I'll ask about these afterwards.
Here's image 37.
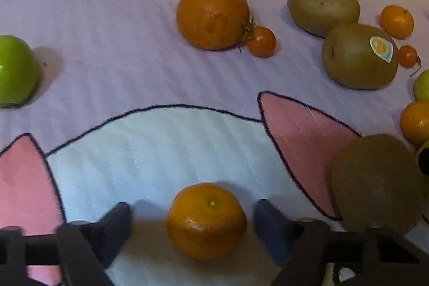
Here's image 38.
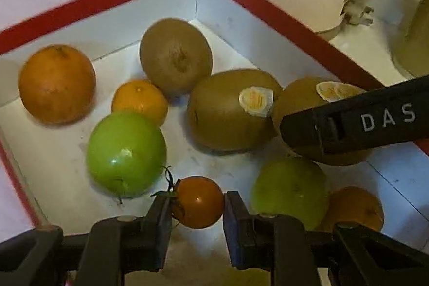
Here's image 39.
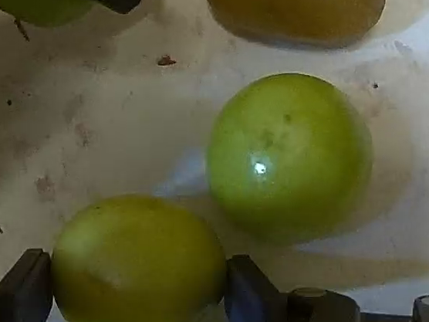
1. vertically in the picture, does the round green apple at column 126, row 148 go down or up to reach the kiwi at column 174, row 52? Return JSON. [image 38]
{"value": "up"}
